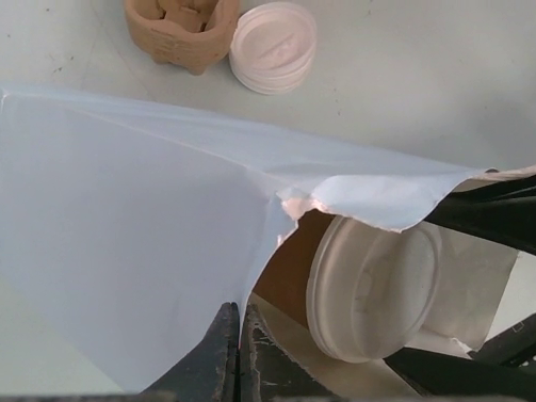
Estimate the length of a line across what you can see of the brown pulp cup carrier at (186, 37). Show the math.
Physical span ≈ 9.9 cm
Endpoints: (131, 37), (232, 37)
Span in the image = 232 - 131 = 101 px
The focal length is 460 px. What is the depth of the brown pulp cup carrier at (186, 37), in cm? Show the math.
Distance from the camera = focal length × physical span / span in the image = 460 × 9.9 / 101 = 45.1 cm
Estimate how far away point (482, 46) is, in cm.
56.2
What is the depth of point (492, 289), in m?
0.27
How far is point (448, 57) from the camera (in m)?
0.55
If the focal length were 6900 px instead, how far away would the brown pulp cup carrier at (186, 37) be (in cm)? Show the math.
Distance from the camera = focal length × physical span / span in the image = 6900 × 9.9 / 101 = 676.3 cm
